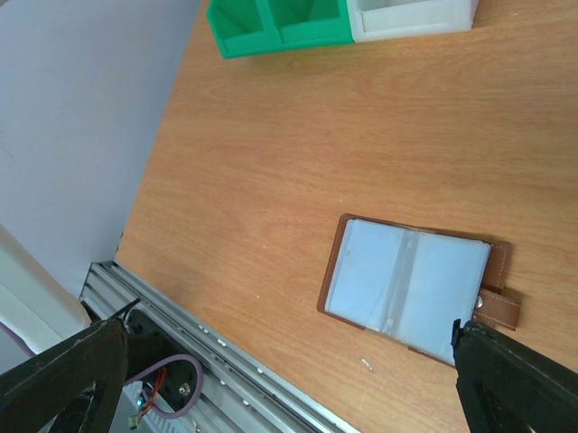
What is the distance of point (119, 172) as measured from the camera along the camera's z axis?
0.719 meters

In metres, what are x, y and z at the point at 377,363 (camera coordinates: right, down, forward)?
(0.082, 0.135, 0.318)

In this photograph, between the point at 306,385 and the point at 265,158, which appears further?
the point at 265,158

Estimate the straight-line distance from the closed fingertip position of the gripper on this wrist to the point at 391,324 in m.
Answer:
0.240

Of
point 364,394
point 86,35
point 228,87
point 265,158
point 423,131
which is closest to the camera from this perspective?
point 364,394

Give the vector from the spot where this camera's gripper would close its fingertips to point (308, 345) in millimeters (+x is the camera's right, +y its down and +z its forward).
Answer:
(22, 103, 272)

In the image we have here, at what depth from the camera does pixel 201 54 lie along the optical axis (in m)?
0.647

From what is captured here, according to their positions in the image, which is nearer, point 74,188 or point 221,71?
point 221,71

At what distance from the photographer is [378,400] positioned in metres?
0.310

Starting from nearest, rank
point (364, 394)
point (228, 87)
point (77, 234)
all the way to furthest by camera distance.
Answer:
point (364, 394), point (228, 87), point (77, 234)

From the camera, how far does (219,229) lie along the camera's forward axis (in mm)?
500

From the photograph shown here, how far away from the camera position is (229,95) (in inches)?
22.05

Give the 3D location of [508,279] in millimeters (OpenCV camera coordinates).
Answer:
(170, 50, 270)

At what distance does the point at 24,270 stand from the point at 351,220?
12.63 inches

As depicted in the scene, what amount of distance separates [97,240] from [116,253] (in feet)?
0.254

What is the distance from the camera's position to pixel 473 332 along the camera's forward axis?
0.084 m

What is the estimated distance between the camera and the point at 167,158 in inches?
25.17

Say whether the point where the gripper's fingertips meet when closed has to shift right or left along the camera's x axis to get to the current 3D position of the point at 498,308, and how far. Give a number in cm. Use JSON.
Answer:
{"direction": "right", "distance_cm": 15.4}

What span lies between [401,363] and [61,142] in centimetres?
65.6

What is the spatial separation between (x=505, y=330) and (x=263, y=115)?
0.379 metres

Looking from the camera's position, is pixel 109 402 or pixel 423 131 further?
pixel 423 131

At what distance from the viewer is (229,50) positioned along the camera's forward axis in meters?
0.519

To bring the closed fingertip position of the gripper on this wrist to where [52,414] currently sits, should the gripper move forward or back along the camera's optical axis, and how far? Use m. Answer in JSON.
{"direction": "back", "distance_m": 0.028}

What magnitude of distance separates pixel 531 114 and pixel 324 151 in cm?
20.1

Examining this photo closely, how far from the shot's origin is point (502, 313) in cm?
25.5

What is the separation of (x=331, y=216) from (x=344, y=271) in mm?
65

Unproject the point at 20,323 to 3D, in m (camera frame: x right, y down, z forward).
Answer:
(-0.264, 0.109, 0.349)
